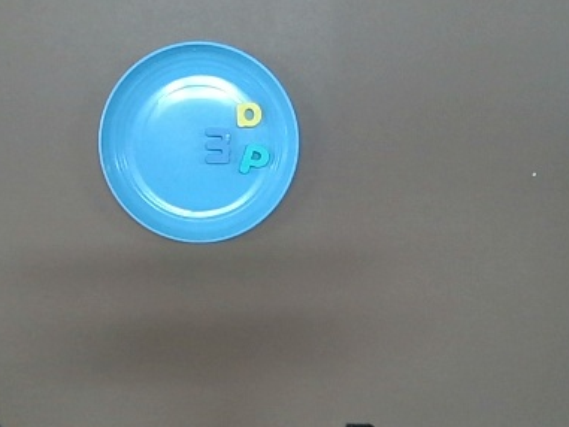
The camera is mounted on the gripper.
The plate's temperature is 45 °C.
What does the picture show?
A round blue plate holding three small colored letter shapes sits on a plain grayish-brown surface, seen from above.
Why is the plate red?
The plate is blue, not red.
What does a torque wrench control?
How tightly a fastener is turned
Could you estimate how far the surface at (206,3) is from the camera, in inches?
Approximately 22.2 inches.
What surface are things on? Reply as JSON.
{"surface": "plain grayish-brown flat surface"}
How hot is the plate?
45 °C
Is the gap between the camera and the blue plate near (165,160) smaller than 34 inches? Reply YES or NO.
YES.
